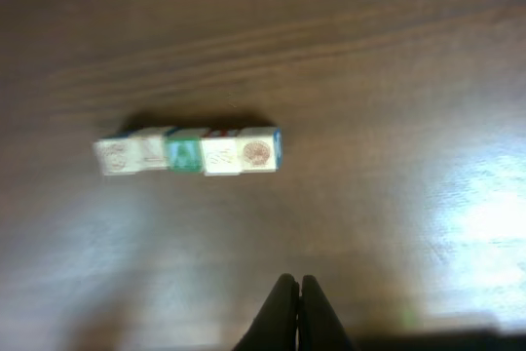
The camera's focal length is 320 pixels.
Operator: Would you mind estimating how wide the block at x=183, y=141 is?
Robot: 3.0cm
Operator: Depth to the block at x=183, y=141, please.
Robot: 25.9cm
